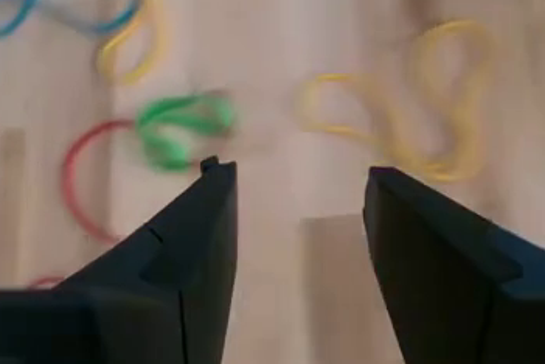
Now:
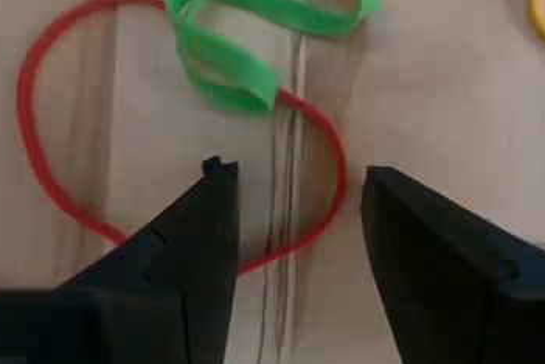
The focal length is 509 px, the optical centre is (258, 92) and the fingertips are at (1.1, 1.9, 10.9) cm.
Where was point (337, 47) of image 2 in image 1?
[217, 138]
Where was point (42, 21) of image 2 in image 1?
[74, 137]
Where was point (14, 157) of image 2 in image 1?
[61, 207]
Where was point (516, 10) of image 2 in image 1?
[292, 114]
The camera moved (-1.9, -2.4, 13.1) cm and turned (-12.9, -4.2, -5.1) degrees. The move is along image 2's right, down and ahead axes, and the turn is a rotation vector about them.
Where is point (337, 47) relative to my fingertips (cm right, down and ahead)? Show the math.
In image 1: (217, 138)
Lens distortion: small
With the camera's turn undone = (217, 138) rotated by (12.9, 4.2, 5.1) degrees = (256, 21)
Disparity in x = 256 − 337 = -81 px
Pixels from centre = 256 − 258 = -2 px
Depth = (focal length × move right − pixels from centre × move ahead) / disparity = (509 × (-1.9) − (-2) × 13.1) / (-81) = (-967.1 − (-26.2)) / (-81) = -940.9 / (-81) = 11.6 cm
Right of the camera = (x − centre x) × depth / focal length = (337 − 258) × 11.6 / 509 = 1.8 cm
Down from the camera = (y − centre y) × depth / focal length = (47 − 92) × 11.6 / 509 = -1.0 cm
Offset = (right, down, depth) − fingertips = (1.8, -1.0, 11.6) − (1.1, 1.9, 10.9) = (0.7, -2.9, 0.7) cm
Between the fingers? no
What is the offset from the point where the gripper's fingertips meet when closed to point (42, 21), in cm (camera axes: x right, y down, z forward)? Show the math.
In image 1: (74, 137)
Lens distortion: small
With the camera's turn undone = (74, 137) rotated by (12.9, 4.2, 5.1) degrees = (116, 7)
Disparity in x = 116 − 42 = 74 px
Pixels from centre = 116 − 258 = -142 px
Depth = (focal length × move right − pixels from centre × move ahead) / disparity = (509 × (-1.9) − (-142) × 13.1) / 74 = (-967.1 − (-1860.2)) / 74 = 893.1 / 74 = 12.1 cm
Right of the camera = (x − centre x) × depth / focal length = (42 − 258) × 12.1 / 509 = -5.1 cm
Down from the camera = (y − centre y) × depth / focal length = (21 − 92) × 12.1 / 509 = -1.7 cm
Offset = (right, down, depth) − fingertips = (-5.1, -1.7, 12.1) − (1.1, 1.9, 10.9) = (-6.2, -3.6, 1.2) cm
Between the fingers? no
